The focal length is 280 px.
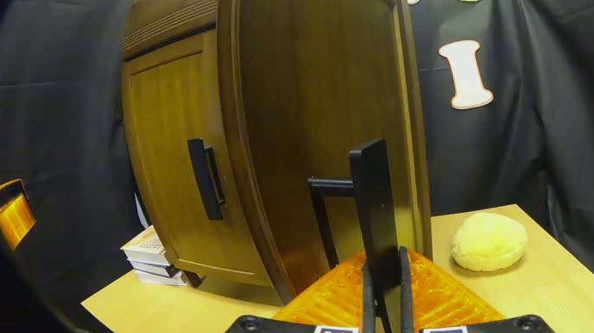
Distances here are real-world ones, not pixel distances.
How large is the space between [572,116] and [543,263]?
55.7cm

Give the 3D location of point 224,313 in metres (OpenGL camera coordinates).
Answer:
(-0.184, -0.352, -0.508)

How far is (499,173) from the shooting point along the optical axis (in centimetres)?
90.6

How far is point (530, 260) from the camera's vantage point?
1.349 feet

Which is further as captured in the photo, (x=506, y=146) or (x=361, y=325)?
(x=506, y=146)

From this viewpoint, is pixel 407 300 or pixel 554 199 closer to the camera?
pixel 407 300

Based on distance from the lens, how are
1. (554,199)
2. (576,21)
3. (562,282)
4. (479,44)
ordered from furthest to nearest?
(479,44) → (554,199) → (576,21) → (562,282)

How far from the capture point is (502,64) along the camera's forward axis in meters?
0.808

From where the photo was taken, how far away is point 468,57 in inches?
33.76

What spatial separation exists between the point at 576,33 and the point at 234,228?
3.426 ft

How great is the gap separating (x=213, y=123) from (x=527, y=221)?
0.804 metres

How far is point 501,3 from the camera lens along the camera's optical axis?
74.6 cm

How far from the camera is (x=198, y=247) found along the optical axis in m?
0.532

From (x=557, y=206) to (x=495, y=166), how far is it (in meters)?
0.337

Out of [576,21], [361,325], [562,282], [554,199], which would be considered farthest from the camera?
[554,199]

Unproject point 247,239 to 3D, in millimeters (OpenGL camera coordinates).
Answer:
(-93, -142, -465)

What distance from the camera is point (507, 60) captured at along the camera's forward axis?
79.2 cm

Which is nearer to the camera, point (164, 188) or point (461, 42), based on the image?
point (164, 188)

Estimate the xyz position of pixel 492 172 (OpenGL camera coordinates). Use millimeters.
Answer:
(774, -46, -918)

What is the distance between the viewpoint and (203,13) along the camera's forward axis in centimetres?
38.4

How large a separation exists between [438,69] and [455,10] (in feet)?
1.071

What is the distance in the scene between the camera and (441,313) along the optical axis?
7.4 cm

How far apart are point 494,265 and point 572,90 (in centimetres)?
67.1
